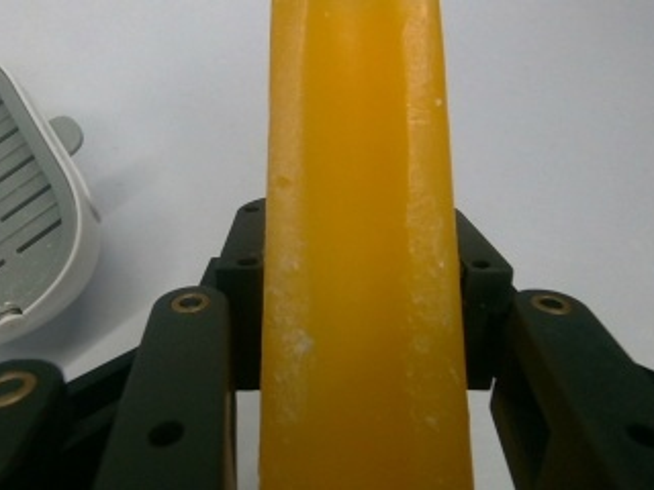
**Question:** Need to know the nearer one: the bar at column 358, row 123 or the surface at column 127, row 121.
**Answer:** bar at column 358, row 123

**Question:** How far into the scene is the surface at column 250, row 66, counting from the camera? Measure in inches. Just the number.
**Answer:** 10.4

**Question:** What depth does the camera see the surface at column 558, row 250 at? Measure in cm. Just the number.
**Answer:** 24.6

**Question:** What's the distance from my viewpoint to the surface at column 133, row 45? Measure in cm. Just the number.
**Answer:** 25.9

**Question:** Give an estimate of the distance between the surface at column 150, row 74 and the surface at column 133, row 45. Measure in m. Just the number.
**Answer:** 0.024

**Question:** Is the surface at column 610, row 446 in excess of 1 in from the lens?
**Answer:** yes

